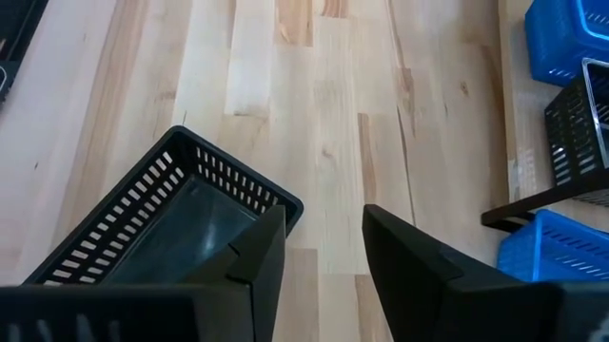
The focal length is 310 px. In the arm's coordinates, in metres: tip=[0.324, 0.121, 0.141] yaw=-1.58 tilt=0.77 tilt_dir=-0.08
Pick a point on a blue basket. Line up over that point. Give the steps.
Blue basket: at (557, 250)
Where the gripper would land: (300, 268)
Offset right in the image ≈ 0.211 m
Offset up in the image ≈ 0.015 m
Image right, in the arm's axes = (cos(yaw), sin(yaw)) = (cos(-1.58), sin(-1.58)) = (-0.009, -1.000)
Image up, in the arm's axes = (-sin(yaw), cos(yaw)) = (1.000, -0.009)
Move = offset right × image right + offset up × image up = 0.211 × (-0.009, -1.000) + 0.015 × (1.000, -0.009) = (0.013, -0.211) m
Target = tip + move = (0.324, 0.121) + (0.013, -0.211) = (0.337, -0.090) m
Distance to move = √(0.013² + (-0.211)²) = 0.211 m
Lined up already (within 0.02 m)? 0.211 ≥ 0.02, so no
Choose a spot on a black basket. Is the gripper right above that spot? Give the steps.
Black basket: at (578, 109)
Where the gripper would land: (300, 268)
Offset right in the image ≈ 0.206 m
Offset up in the image ≈ 0.111 m
Image right, in the arm's axes = (cos(yaw), sin(yaw)) = (cos(-1.58), sin(-1.58)) = (-0.009, -1.000)
Image up, in the arm's axes = (-sin(yaw), cos(yaw)) = (1.000, -0.009)
Move = offset right × image right + offset up × image up = 0.206 × (-0.009, -1.000) + 0.111 × (1.000, -0.009) = (0.109, -0.207) m
Target = tip + move = (0.324, 0.121) + (0.109, -0.207) = (0.433, -0.086) m
Distance to move = √(0.109² + (-0.207)²) = 0.234 m
Lined up (within 0.02 m)? 0.234 ≥ 0.02, so no
